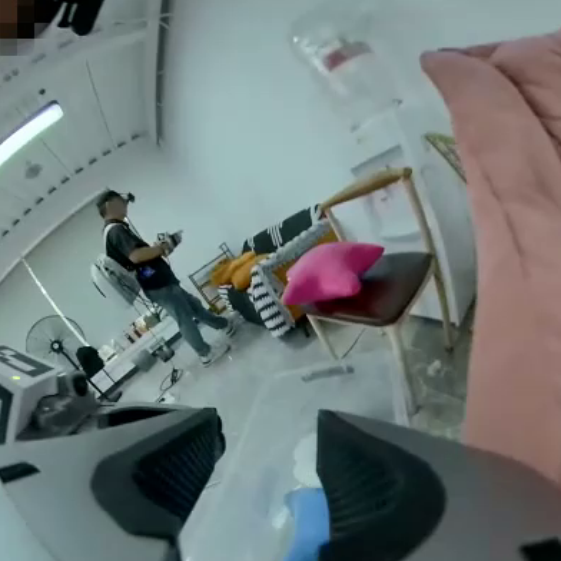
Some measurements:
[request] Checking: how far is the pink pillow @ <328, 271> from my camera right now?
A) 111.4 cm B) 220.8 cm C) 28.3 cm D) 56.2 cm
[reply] D)
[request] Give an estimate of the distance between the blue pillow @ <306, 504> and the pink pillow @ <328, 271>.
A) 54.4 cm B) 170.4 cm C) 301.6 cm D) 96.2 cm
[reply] A)
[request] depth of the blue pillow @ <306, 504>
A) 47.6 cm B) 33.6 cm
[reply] B)
